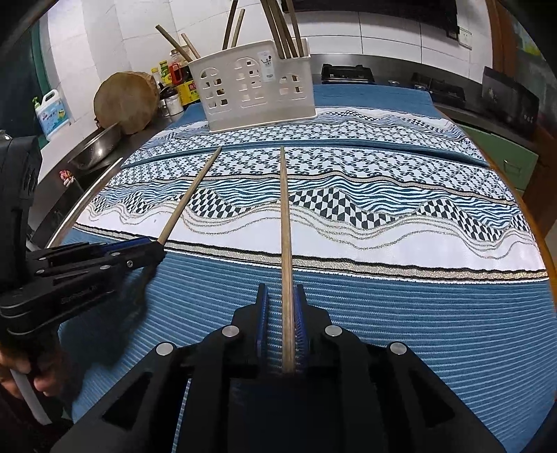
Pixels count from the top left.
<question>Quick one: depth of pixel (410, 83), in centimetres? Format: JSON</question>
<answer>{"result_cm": 63.1}</answer>
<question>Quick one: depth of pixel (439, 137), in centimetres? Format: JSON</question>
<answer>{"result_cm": 22.8}</answer>
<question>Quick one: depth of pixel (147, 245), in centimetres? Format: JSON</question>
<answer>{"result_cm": 15.3}</answer>
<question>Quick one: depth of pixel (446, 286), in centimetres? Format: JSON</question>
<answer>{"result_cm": 10.9}</answer>
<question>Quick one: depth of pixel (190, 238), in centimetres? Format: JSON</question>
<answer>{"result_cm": 17.9}</answer>
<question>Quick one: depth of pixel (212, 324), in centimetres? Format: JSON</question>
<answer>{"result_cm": 12.5}</answer>
